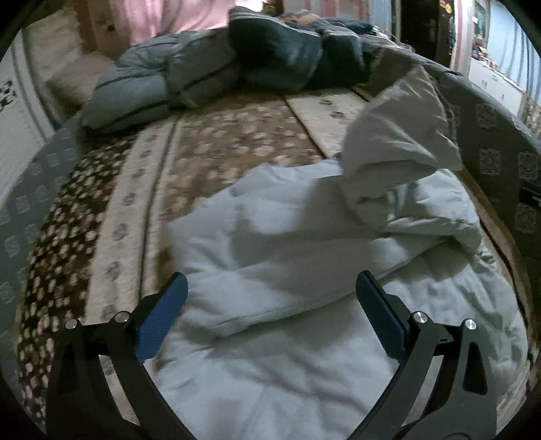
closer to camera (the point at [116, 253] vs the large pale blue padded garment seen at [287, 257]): the large pale blue padded garment seen at [287, 257]
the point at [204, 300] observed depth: 215 mm
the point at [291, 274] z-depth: 217 mm
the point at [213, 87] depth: 725 mm
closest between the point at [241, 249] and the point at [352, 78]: the point at [241, 249]
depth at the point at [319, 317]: 207 mm
